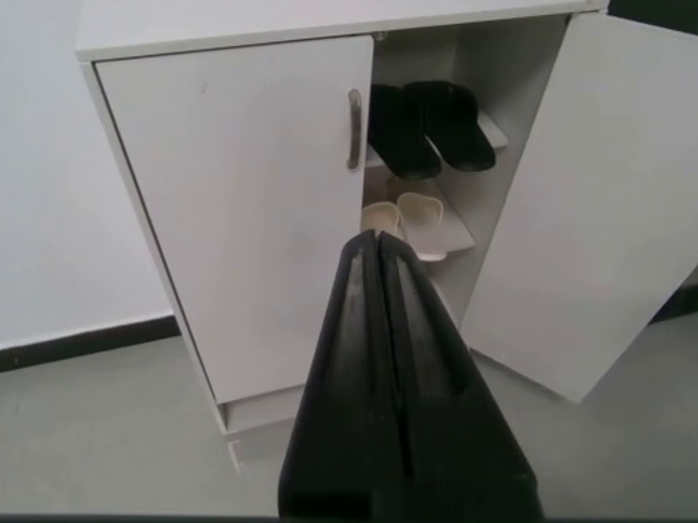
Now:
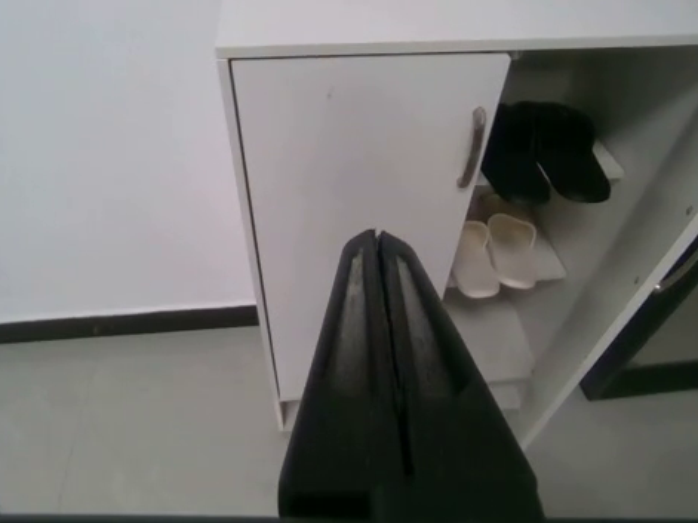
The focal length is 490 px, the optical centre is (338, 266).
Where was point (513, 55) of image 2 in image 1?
[377, 36]
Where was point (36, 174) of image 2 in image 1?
out of view
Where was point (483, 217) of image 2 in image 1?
[391, 197]
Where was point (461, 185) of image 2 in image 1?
[351, 167]
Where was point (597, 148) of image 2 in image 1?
[482, 120]
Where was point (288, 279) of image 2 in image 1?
[199, 279]
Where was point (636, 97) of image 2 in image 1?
[508, 68]
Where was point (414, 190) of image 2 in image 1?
[307, 176]
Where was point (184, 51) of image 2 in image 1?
[63, 60]
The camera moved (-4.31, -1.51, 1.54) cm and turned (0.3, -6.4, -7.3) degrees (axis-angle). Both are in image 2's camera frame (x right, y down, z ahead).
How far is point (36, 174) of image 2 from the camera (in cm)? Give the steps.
In image 1: out of view, so can't triangulate
Depth ≈ 79.2 cm
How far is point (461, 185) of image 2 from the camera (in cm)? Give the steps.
In image 1: (351, 167)
Lens distortion: small
With the camera's turn undone = (351, 167) rotated by (-0.3, 6.4, 7.3) degrees = (418, 175)
Disparity in x = 418 - 461 = -43 px
Pixels from centre = 418 - 338 = 80 px
Depth = (focal length * move right - pixels from centre * move ahead) / disparity = (490 * (-4.31) - 80 * 1.54) / (-43) = (-2111.9 - 123.2) / (-43) = -2235.1 / (-43) = 52.0 cm
